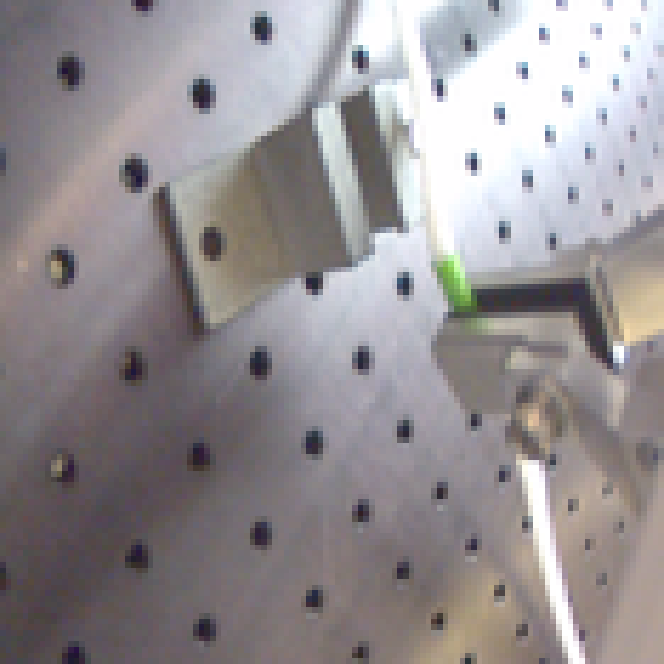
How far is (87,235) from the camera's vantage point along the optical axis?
0.13 metres

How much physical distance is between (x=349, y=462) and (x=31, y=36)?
121 mm

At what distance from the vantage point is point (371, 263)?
17.8cm

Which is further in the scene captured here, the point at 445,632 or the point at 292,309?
the point at 445,632

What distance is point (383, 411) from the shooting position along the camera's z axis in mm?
180

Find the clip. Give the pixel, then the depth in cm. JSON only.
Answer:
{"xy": [292, 201], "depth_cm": 14.7}

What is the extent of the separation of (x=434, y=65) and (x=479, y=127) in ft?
0.09

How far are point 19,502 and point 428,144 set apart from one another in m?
0.11

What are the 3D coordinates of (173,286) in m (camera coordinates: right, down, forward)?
(-0.038, -0.008, 0.141)

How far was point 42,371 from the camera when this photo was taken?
122mm

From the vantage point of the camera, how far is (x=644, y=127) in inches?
11.81

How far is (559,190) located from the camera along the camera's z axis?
24.1cm

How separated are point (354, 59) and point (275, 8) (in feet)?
0.12

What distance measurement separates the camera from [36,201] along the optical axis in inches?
4.76

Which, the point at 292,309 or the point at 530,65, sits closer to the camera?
the point at 292,309

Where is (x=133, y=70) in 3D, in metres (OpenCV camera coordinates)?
(-0.048, -0.048, 0.134)

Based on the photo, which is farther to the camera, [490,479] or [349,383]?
[490,479]

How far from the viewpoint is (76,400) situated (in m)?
0.13
